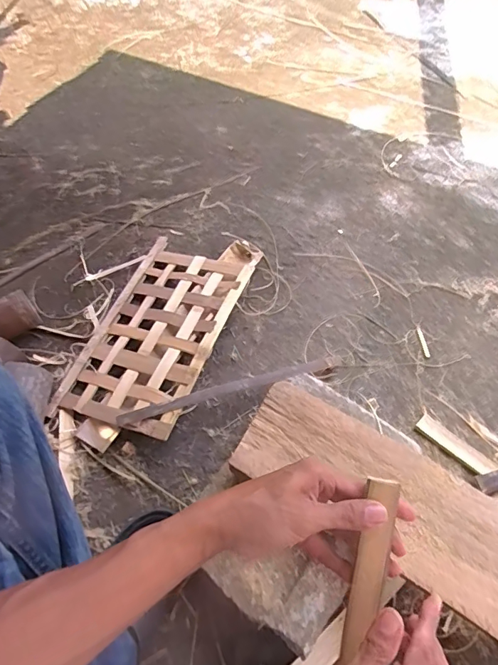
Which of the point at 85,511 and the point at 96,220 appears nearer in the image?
the point at 85,511

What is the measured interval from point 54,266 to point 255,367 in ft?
1.559

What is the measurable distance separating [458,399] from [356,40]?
1056 mm

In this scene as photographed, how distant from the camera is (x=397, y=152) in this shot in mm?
1018

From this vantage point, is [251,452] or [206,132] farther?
[206,132]

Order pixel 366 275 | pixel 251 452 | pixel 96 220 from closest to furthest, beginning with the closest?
1. pixel 251 452
2. pixel 366 275
3. pixel 96 220

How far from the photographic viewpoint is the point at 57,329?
827mm

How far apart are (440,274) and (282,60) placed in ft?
2.648

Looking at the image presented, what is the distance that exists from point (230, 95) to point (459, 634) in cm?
120.0

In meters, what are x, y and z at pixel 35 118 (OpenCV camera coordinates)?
(-0.553, -0.555, 1.159)

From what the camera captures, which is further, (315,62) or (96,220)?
(315,62)

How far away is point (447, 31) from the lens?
4.171ft

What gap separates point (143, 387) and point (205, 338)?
128 millimetres

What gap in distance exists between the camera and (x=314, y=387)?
62.6cm

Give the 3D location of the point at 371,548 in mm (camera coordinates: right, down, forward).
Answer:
(99, 175, 361)

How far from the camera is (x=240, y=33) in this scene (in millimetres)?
1345

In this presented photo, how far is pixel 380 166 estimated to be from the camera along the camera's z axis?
1.004 metres

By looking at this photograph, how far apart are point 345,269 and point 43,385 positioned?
1.855 feet

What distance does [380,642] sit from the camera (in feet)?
1.050

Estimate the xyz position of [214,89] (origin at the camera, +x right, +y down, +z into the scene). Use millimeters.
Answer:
(-91, -639, 1175)

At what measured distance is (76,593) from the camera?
30.4 cm

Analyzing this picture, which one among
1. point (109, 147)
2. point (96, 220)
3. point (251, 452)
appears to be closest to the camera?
point (251, 452)

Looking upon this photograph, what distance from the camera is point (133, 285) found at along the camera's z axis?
85.8 centimetres
